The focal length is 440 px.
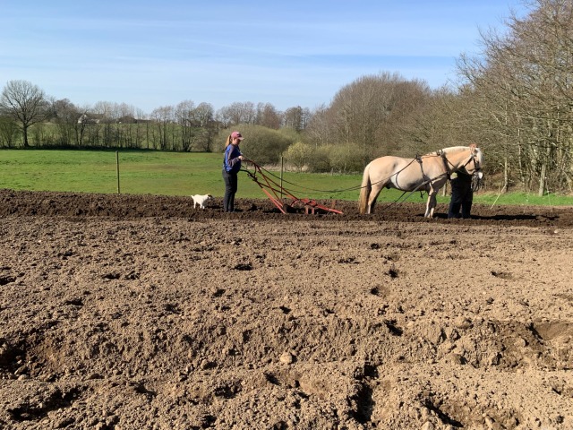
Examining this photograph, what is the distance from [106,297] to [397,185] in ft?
25.5

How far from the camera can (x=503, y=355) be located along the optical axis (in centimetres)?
417

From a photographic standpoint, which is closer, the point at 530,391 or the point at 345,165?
the point at 530,391

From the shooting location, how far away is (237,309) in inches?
184

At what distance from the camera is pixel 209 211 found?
1098cm

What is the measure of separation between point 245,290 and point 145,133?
7873cm

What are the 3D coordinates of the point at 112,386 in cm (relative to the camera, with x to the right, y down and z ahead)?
(-139, 137, 349)

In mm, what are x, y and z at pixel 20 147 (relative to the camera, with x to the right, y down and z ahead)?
(-37570, -9535, 61562)

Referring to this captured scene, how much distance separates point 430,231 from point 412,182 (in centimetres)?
192

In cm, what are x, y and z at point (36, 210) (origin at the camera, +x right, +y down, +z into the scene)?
(-607, -12, 1058)

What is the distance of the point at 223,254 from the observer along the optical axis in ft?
22.6

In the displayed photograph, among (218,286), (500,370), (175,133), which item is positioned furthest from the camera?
(175,133)

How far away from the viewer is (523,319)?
468cm

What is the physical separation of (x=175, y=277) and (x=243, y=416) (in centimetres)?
286

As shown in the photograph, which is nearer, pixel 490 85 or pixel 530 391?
pixel 530 391

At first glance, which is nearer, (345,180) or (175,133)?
(345,180)

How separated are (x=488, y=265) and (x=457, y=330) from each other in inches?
103

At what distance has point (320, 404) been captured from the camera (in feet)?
10.8

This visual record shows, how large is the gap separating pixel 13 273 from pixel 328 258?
436cm

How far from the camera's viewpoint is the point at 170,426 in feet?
9.88

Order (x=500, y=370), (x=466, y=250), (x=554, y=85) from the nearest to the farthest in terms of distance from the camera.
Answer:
1. (x=500, y=370)
2. (x=466, y=250)
3. (x=554, y=85)

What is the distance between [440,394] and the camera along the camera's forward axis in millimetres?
3508

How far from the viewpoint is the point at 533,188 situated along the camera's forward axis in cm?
2341
